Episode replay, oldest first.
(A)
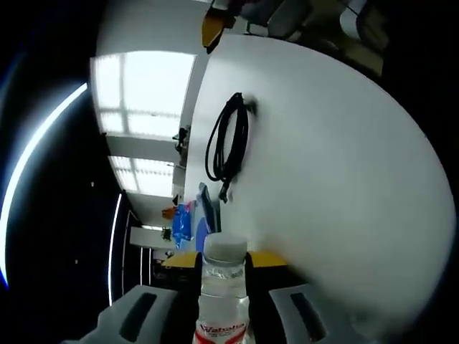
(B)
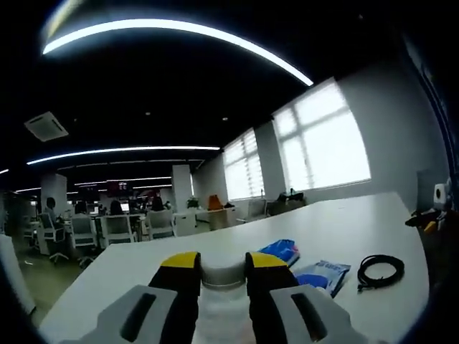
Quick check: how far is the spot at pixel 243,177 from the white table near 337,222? Straight line: 3.334 metres.
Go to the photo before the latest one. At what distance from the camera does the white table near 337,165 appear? I'd say 0.067 metres.
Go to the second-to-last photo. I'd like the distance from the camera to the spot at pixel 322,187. 0.077 metres, roughly.
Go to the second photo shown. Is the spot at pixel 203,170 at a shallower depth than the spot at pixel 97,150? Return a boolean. false
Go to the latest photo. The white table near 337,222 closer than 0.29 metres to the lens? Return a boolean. false
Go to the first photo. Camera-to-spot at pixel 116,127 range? The spot at pixel 116,127 sits about 2.192 metres away.
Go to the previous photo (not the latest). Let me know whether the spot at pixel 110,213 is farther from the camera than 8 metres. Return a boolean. false
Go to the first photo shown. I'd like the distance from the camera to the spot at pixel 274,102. It's 0.130 metres away.
